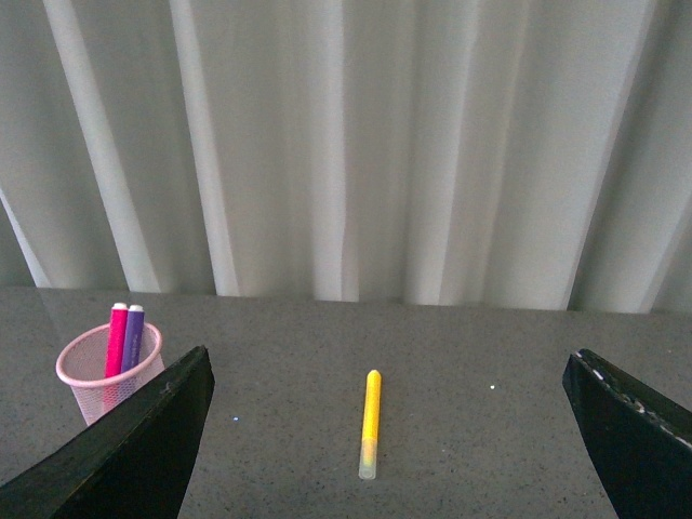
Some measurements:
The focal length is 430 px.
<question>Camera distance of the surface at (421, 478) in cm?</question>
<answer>~38.8 cm.</answer>
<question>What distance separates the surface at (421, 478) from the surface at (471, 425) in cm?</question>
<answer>~8.5 cm.</answer>
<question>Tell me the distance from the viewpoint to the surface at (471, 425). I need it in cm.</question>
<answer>~44.0 cm.</answer>
